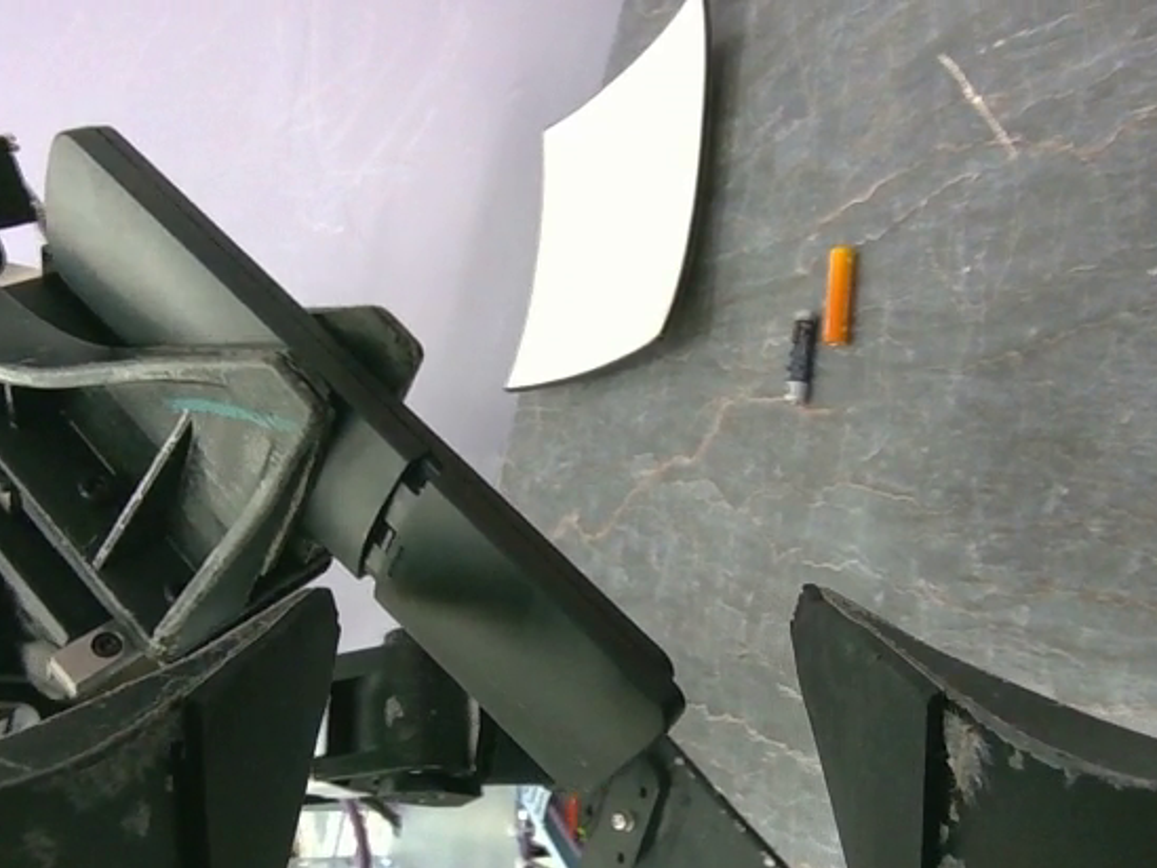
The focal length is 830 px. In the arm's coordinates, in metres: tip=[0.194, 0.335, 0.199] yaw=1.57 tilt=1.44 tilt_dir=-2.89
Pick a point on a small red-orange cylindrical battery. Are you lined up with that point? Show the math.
Small red-orange cylindrical battery: at (841, 258)
Going straight down, the gripper lands at: (561, 607)
Offset right in the image ≈ -0.066 m, after correcting for the viewing angle (in raw pixels, the point is right of the landing spot)
Offset up in the image ≈ 0.195 m
Image right, in the arm's axes = (cos(yaw), sin(yaw)) = (cos(1.57), sin(1.57)) = (0.001, 1.000)
Image up, in the arm's axes = (-sin(yaw), cos(yaw)) = (-1.000, 0.001)
Move = offset right × image right + offset up × image up = -0.066 × (0.001, 1.000) + 0.195 × (-1.000, 0.001) = (-0.195, -0.066) m
Goal = tip + move = (0.194, 0.335) + (-0.195, -0.066) = (-0.001, 0.269) m
Distance to move = √((-0.195)² + (-0.066)²) = 0.206 m
Lined up (within 0.02 m)? 0.206 ≥ 0.02, so no
